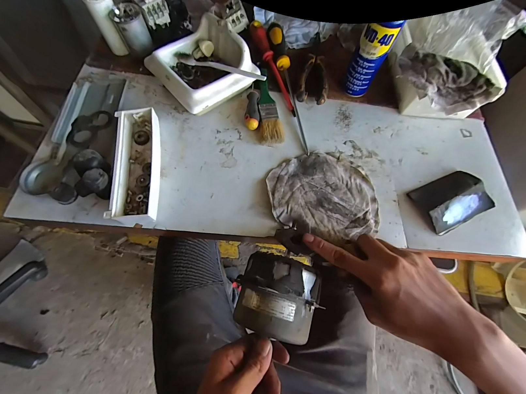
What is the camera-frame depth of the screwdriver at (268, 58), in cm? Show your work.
Opposite edges: (254, 21), (294, 116)
Physical size across the view ≈ 20.1 cm
Size in pixels = √((294 - 254)² + (116 - 21)²) = 103 px
Focal length ≈ 230 px
Depth = focal length · physical size / size in pixels = 230 · 20.1 / 103 = 44.9 cm
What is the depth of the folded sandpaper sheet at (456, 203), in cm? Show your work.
Opposite edges: (421, 216), (483, 183)
Physical size across the view ≈ 10.9 cm
Size in pixels = √((483 - 421)² + (216 - 183)²) = 70 px
Depth = focal length · physical size / size in pixels = 230 · 10.9 / 70 = 35.8 cm
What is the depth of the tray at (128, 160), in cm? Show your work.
Opposite edges: (142, 108), (129, 225)
Physical size across the view ≈ 18.3 cm
Size in pixels = √((142 - 129)² + (225 - 108)²) = 118 px
Depth = focal length · physical size / size in pixels = 230 · 18.3 / 118 = 35.7 cm
